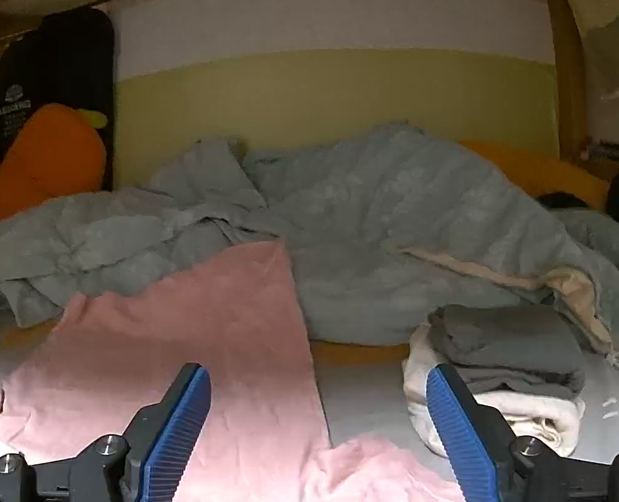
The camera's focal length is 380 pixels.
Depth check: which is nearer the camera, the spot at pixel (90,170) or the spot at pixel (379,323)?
The spot at pixel (379,323) is closer to the camera.
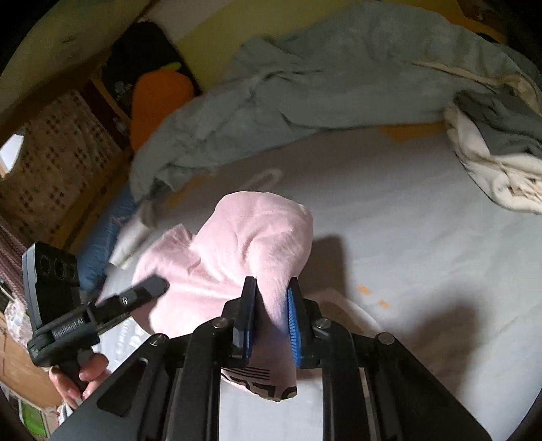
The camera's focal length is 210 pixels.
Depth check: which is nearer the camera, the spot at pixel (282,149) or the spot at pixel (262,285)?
The spot at pixel (262,285) is closer to the camera.
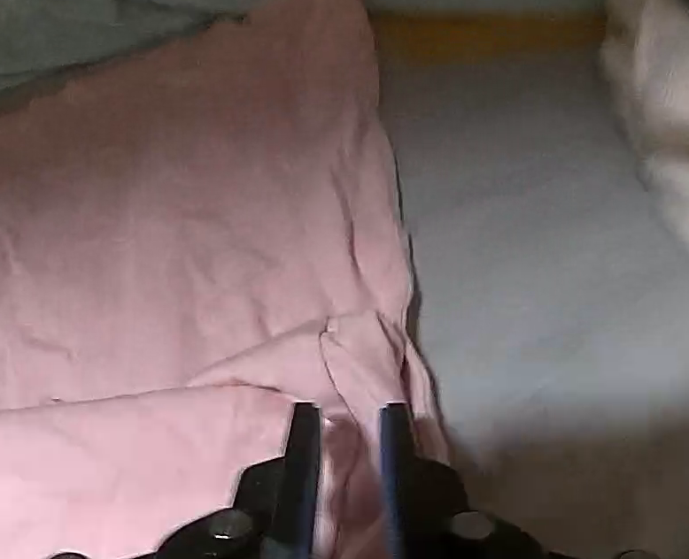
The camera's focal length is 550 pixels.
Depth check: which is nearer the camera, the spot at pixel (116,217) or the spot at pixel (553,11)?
The spot at pixel (116,217) is closer to the camera.
